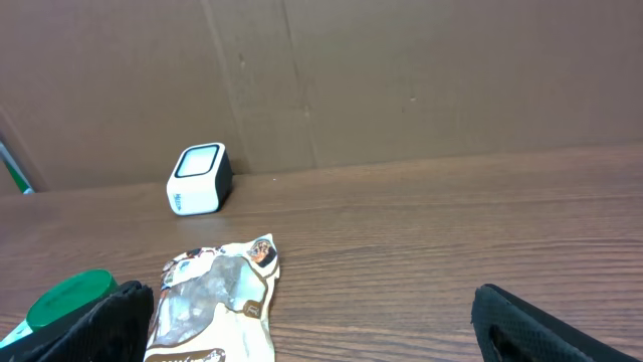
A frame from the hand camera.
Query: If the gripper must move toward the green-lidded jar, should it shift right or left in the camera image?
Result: Left.
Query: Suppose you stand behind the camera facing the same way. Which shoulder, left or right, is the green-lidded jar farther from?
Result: Right.
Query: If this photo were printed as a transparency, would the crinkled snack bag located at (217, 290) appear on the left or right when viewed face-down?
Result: Right.
